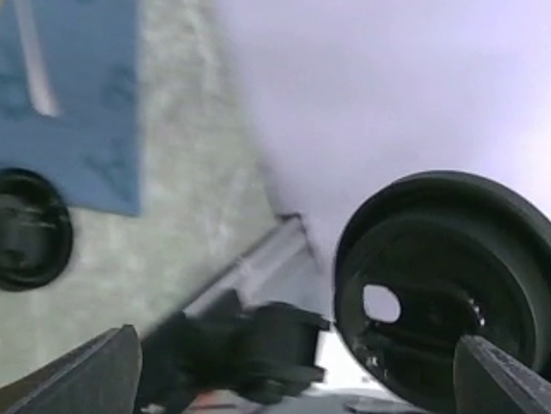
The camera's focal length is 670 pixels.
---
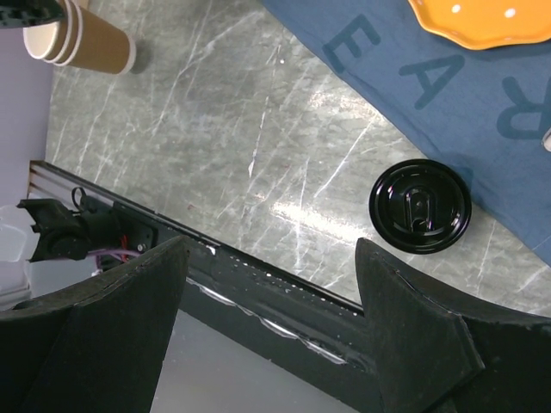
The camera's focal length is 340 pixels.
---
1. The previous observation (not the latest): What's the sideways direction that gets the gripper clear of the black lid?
right
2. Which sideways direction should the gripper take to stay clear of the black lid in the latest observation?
left
